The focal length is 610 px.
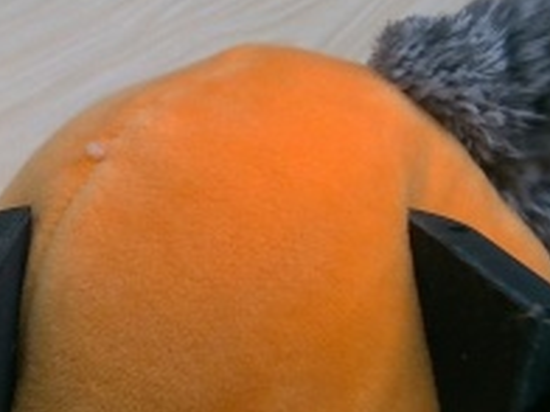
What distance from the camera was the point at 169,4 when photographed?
0.317m

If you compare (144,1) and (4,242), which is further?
(144,1)

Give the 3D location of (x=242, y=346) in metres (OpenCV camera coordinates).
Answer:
(-0.005, 0.019, 0.082)

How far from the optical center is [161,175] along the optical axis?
87 mm

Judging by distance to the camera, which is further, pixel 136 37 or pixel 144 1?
pixel 144 1

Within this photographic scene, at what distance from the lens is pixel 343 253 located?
90mm

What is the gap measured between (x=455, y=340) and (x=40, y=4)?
0.275 metres

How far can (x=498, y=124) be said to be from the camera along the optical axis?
0.126m

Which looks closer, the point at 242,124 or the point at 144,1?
the point at 242,124

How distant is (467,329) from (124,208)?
0.158 feet

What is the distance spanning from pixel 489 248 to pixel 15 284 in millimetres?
66

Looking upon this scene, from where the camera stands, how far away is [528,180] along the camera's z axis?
0.126m

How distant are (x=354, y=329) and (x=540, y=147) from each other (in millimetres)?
69

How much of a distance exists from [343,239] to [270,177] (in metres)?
0.014

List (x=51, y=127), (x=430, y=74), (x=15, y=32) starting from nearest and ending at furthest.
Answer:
(x=430, y=74) < (x=51, y=127) < (x=15, y=32)

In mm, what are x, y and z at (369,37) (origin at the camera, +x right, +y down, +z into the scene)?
(47, -89, 336)

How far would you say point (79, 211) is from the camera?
8.4 cm

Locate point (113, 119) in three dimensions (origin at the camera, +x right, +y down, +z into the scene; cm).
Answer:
(-2.5, -1.4, 9.3)

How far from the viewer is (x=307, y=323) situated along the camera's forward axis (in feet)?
0.278

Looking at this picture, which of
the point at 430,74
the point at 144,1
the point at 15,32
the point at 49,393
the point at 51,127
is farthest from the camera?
the point at 144,1

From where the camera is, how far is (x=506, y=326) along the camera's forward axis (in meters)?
0.077

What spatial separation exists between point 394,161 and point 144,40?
21.5 cm

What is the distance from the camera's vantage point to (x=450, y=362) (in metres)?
0.088
